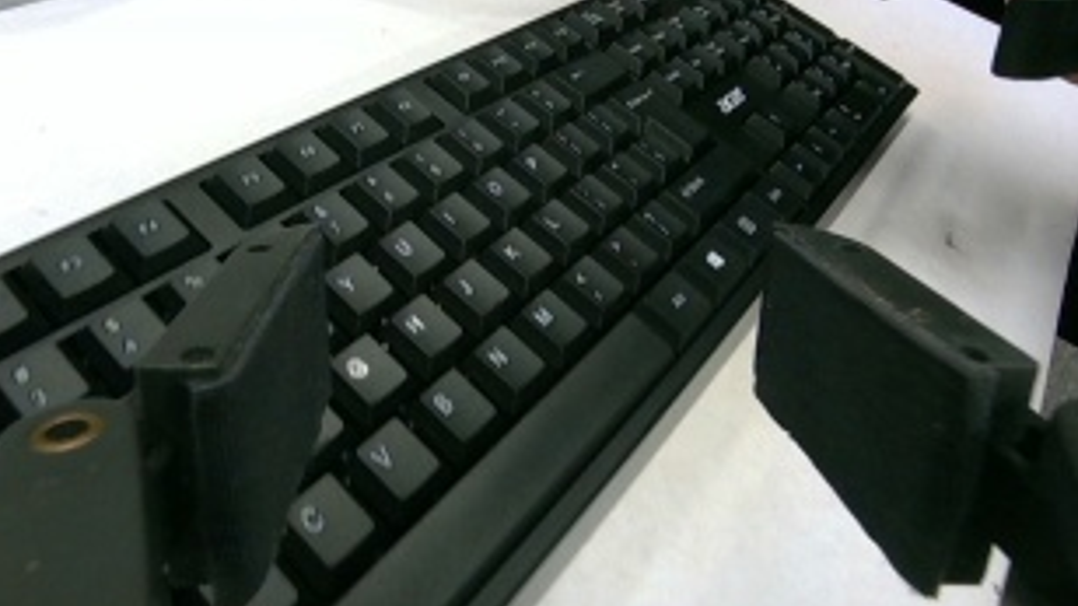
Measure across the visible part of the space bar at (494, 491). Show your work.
Actual size: about 1.7 cm
Edges: (472, 469), (531, 528)
Size in the image = sqrt((531 - 472)^2 + (528 - 469)^2) = 83 px
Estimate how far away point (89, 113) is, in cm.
22.8
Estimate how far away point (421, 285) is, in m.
0.193
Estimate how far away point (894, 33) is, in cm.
42.5
